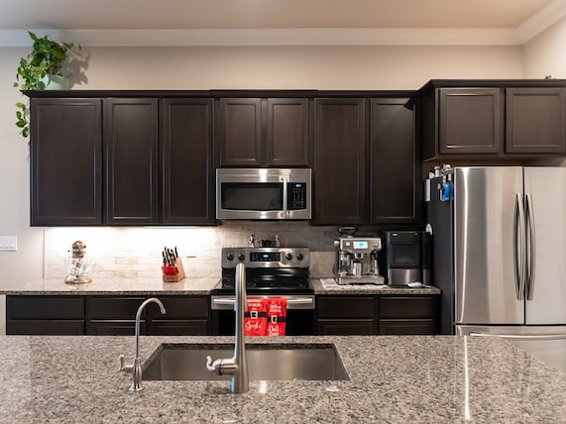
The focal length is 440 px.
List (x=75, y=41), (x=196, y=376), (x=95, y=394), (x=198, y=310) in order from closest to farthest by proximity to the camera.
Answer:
(x=95, y=394)
(x=196, y=376)
(x=198, y=310)
(x=75, y=41)

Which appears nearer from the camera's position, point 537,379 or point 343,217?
point 537,379

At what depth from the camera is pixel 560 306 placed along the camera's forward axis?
9.47 feet

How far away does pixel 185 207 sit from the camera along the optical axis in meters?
3.49

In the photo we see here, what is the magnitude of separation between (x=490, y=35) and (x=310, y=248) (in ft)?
7.90

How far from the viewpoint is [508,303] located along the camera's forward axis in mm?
2901

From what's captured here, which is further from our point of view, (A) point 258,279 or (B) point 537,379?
(A) point 258,279

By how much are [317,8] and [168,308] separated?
8.26 ft

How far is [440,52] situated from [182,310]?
306 cm

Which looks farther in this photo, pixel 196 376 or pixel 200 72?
pixel 200 72

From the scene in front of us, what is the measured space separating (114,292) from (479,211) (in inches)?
102

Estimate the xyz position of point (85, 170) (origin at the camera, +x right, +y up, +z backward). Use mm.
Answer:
(-1571, 328, -3462)

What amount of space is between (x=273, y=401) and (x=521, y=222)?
2.38 metres

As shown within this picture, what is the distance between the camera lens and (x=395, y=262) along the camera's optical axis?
3341mm

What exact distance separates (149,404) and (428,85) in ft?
9.68

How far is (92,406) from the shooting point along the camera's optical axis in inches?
45.3

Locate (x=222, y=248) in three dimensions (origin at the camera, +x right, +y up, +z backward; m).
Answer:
(-0.51, -0.31, -3.71)

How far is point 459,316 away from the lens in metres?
2.94

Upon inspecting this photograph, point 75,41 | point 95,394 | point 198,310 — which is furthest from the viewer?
point 75,41

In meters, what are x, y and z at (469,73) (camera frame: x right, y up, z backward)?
(1.63, 1.21, -3.83)

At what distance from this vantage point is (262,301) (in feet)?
9.97

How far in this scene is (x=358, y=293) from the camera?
3.19 metres

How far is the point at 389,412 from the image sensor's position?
1122 mm
